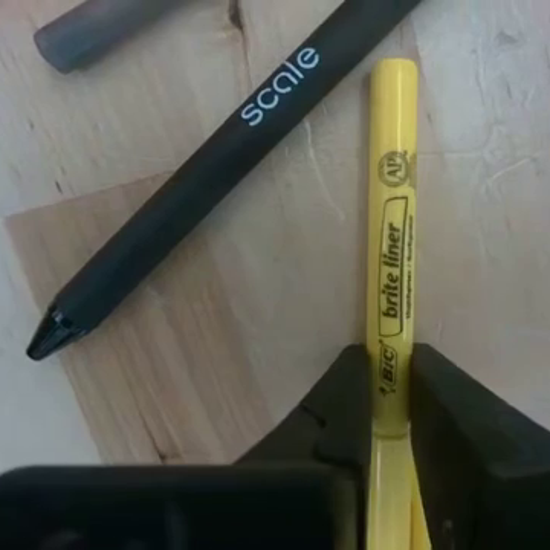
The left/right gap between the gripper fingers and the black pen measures 1.2 in to the left.
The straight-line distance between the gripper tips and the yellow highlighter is 1.3 in.
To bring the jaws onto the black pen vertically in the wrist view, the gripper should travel 1.7 in up.
